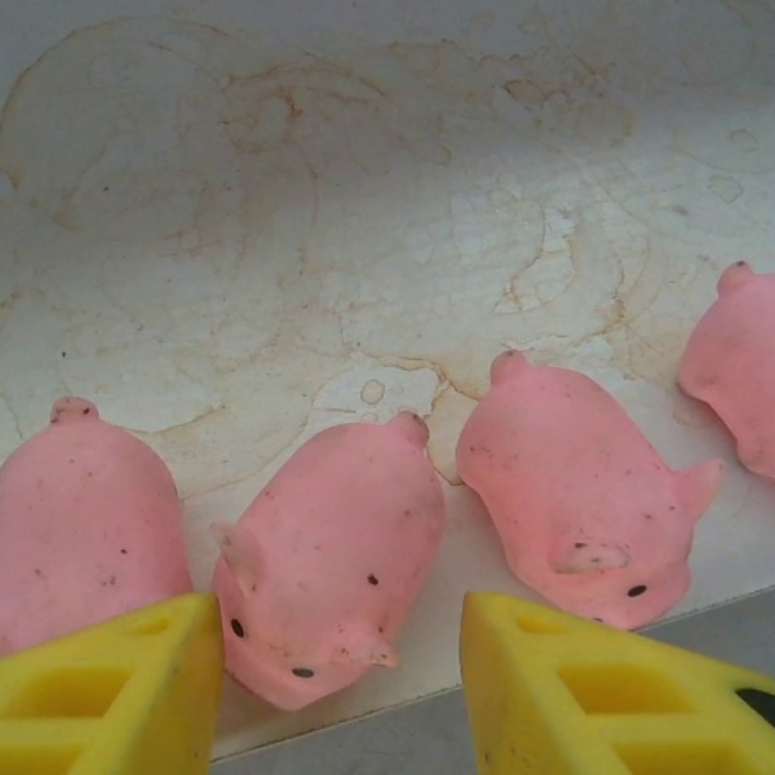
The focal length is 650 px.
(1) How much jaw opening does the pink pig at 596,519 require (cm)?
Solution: approximately 4.0 centimeters
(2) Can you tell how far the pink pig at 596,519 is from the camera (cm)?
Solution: approximately 9.8 centimeters
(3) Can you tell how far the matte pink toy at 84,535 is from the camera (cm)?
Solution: approximately 9.4 centimeters
